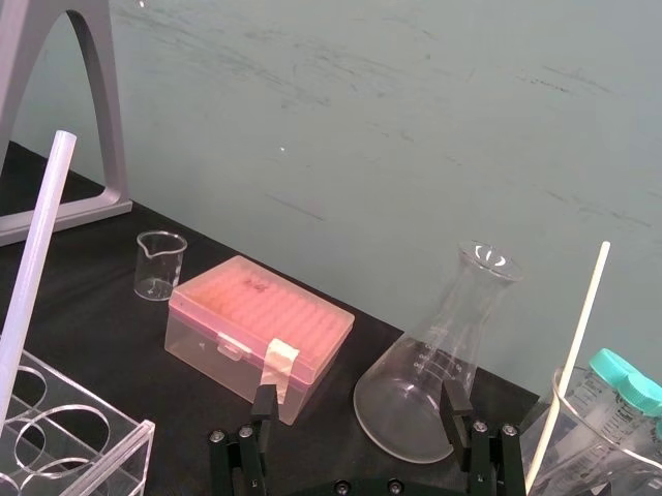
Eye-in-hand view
Prompt: How far away does point (124, 301) sit from the point where this was shot, in metres? Roughly is fine.
Response: The depth is 0.33 m.

Prompt: Point (409, 48) — depth, in metres? Roughly is fine.
Response: Estimated at 0.57 m.

Prompt: How far does point (123, 195) lie from the point of view of this shot, in metres? Roughly is fine.
Response: I'd estimate 0.45 m.

Prompt: Give me the range from the camera to point (293, 380). Use metres. Roughly is fine.
Response: About 0.26 m.

Prompt: What's the distance from my viewpoint to point (475, 255), in metres? Roughly is fine.
Response: That's 0.26 m.

Prompt: Say how far point (124, 301) is from point (416, 403). Use metres. Roughly is fine.
Response: About 0.24 m apart.

